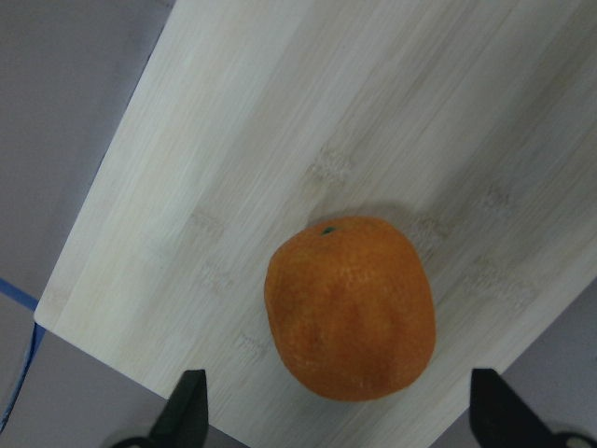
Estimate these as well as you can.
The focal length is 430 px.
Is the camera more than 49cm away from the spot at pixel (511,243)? no
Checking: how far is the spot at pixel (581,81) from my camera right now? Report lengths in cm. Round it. I'd estimate 18cm.
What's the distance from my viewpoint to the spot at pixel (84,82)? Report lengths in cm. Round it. Close to 21cm.
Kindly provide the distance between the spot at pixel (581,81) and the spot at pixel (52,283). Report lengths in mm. They're about 284mm apart.
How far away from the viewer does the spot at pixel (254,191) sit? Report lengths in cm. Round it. It's 21cm away.
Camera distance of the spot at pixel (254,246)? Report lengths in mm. The camera is 219mm from the spot at pixel (254,246).
